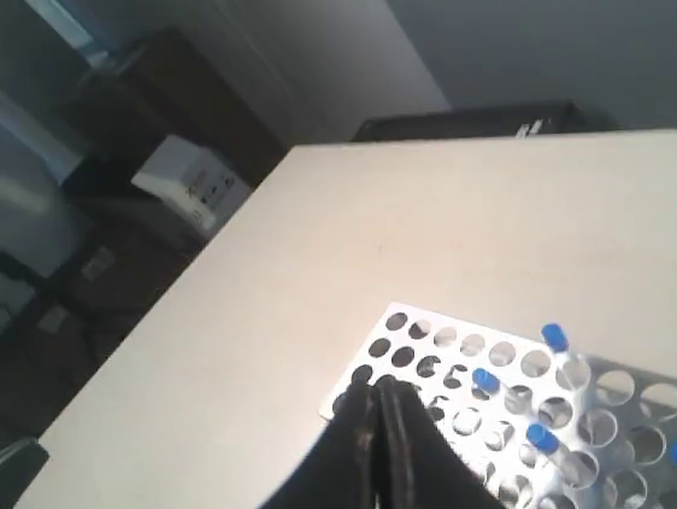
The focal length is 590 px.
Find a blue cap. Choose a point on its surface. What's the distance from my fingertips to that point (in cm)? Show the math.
Where the fingertips would meet: pixel (381, 422), depth: about 12.0 cm
Blue cap: pixel (539, 434), depth: about 36.2 cm
Forward = object depth - fingertip depth = 36.2 - 12.0 = 24.2 cm
Right of the fingertips: about 9.4 cm
Down from the fingertips: about 7.1 cm
Straight-line distance = sqrt(forward^2 + right^2 + down^2) = sqrt(24.2^2 + 9.4^2 + 7.1^2) = 26.9 cm
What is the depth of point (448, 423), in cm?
40.4
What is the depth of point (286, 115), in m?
1.92
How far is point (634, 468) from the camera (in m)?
0.32
